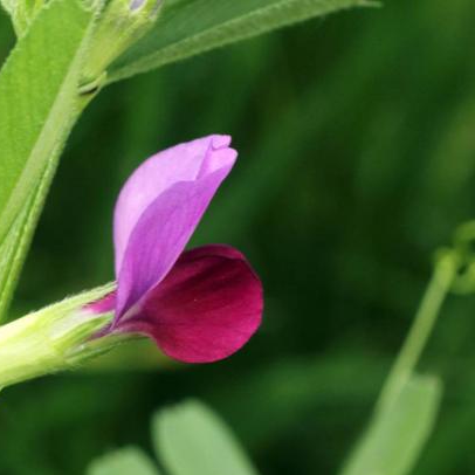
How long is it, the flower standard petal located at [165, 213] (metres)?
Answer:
0.014 m.
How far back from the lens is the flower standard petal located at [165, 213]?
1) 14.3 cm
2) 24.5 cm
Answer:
1
